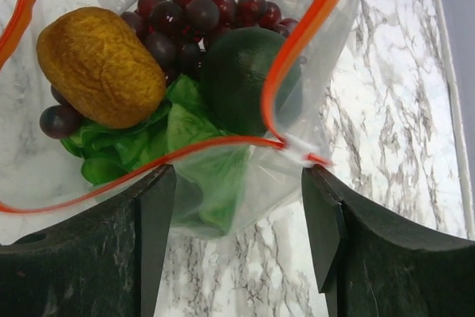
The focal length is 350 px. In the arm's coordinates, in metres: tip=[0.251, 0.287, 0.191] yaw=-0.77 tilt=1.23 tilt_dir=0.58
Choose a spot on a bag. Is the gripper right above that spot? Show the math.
Bag: at (25, 172)
Where the gripper would land: (135, 201)
Gap right in the picture ≈ -0.082 m
Gap up in the picture ≈ 0.018 m
Picture right, in the arm's axes = (cos(yaw), sin(yaw)) = (cos(-0.77), sin(-0.77)) = (0.718, -0.696)
Picture up, in the arm's axes = (-sin(yaw), cos(yaw)) = (0.696, 0.718)
Move = gap right * picture right + gap up * picture up = -0.082 * (0.718, -0.696) + 0.018 * (0.696, 0.718) = (-0.046, 0.070) m
Target = tip + move = (0.251, 0.287) + (-0.046, 0.070) = (0.205, 0.357) m
Length of the move = sqrt((-0.046)^2 + 0.070^2) = 0.084 m
Lined up (within 0.02 m)? 0.084 >= 0.02, so no
